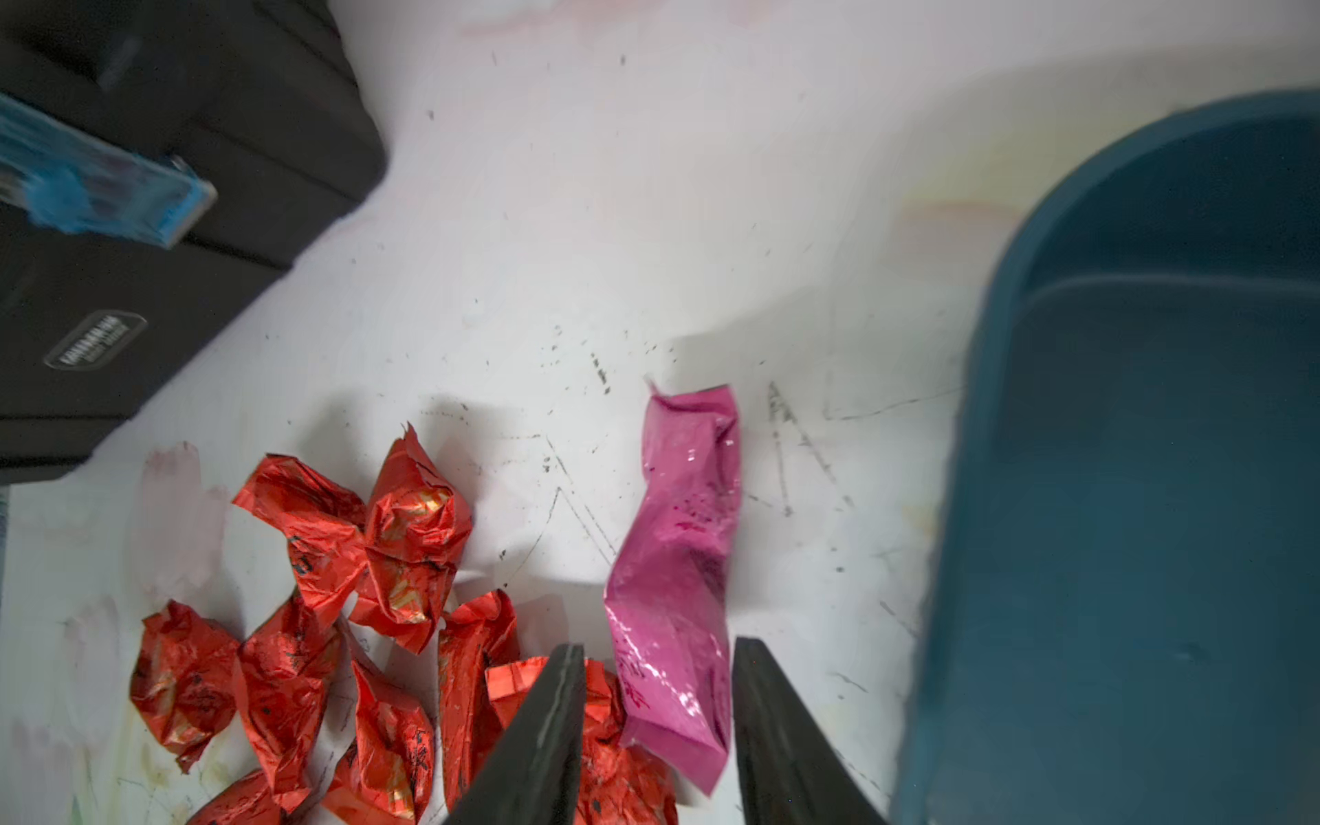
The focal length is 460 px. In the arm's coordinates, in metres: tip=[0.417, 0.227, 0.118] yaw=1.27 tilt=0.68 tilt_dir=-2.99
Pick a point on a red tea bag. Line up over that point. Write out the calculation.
Red tea bag: pixel (181, 689)
Spot straight below the gripper: (720, 595)
Offset right in the picture ≈ -0.317 m
Offset up in the picture ≈ -0.079 m
Picture right, in the arm's axes = (cos(yaw), sin(yaw)) = (cos(1.27), sin(1.27)) = (0.296, 0.955)
Picture up, in the arm's axes = (-sin(yaw), cos(yaw)) = (-0.955, 0.296)
Move = offset right × picture right + offset up × picture up = -0.317 × (0.296, 0.955) + (-0.079) × (-0.955, 0.296) = (-0.018, -0.326) m
New position = tip + move = (0.417, 0.227) + (-0.018, -0.326) = (0.399, -0.099) m
Length of the move = √((-0.018)² + (-0.326)²) = 0.326 m
Lined up to begin with (within 0.02 m)? 0.326 ≥ 0.02, so no
